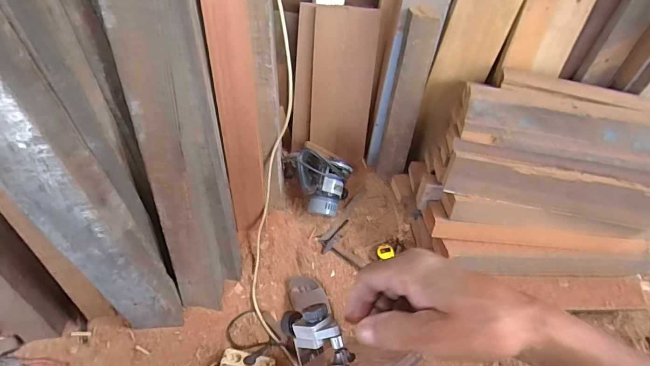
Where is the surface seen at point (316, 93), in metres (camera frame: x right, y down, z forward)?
(-0.032, -0.333, 1.391)

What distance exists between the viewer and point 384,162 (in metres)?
1.44

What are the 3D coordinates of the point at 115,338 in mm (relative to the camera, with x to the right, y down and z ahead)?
(-644, 477, 1153)

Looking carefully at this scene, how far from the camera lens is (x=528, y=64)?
1196mm

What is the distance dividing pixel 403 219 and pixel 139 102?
941 mm

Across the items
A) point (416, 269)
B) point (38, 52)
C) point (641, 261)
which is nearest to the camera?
point (416, 269)

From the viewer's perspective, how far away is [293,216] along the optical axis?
4.514 ft

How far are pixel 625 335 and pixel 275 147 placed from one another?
133.1 cm

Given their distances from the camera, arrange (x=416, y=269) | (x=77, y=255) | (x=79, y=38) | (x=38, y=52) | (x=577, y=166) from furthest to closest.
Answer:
(x=577, y=166), (x=77, y=255), (x=79, y=38), (x=38, y=52), (x=416, y=269)

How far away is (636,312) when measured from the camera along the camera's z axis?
1.27 metres

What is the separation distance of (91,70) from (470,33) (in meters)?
1.05

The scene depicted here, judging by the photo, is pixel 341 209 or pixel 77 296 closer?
pixel 77 296

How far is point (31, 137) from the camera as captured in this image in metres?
0.65

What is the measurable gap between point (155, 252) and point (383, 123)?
33.77 inches

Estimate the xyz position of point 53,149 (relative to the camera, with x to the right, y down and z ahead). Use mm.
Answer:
(-491, -61, 678)

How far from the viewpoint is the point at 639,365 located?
0.26 metres

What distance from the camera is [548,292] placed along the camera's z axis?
119.6cm

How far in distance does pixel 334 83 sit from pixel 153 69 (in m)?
0.70

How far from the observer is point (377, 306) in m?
0.32

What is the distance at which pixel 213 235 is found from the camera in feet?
3.66

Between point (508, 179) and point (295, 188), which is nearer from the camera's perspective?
point (508, 179)

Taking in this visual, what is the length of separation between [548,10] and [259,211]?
108.4cm

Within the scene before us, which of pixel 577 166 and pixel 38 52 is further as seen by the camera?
pixel 577 166
